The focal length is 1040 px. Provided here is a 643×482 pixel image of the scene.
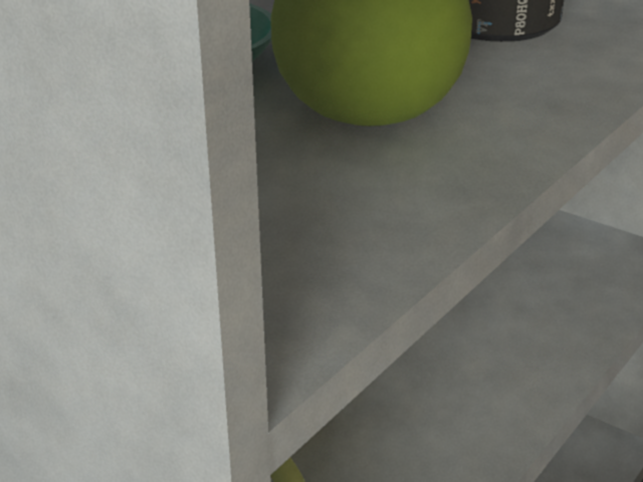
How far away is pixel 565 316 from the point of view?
0.57 meters

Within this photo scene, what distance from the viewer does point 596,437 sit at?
0.71 m

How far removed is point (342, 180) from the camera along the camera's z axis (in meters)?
0.39

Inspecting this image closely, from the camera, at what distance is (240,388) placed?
25.4cm

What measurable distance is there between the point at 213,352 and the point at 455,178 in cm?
17.1

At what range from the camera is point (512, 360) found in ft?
1.78

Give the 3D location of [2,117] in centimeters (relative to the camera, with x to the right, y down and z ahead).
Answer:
(-7.8, -3.0, 25.5)

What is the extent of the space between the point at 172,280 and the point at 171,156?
3.4 cm

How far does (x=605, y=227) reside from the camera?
2.151ft

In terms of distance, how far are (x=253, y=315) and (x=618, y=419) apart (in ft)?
1.75

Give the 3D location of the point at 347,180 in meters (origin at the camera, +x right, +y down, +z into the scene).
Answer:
(0.010, -0.023, 0.389)

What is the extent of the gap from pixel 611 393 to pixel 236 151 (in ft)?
1.81

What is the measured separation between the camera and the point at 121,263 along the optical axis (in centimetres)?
25.2

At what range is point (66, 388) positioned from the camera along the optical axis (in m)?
0.29

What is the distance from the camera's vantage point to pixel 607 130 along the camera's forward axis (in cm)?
42.4

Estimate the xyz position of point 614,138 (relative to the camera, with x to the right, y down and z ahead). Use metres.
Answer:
(0.120, -0.042, 0.426)
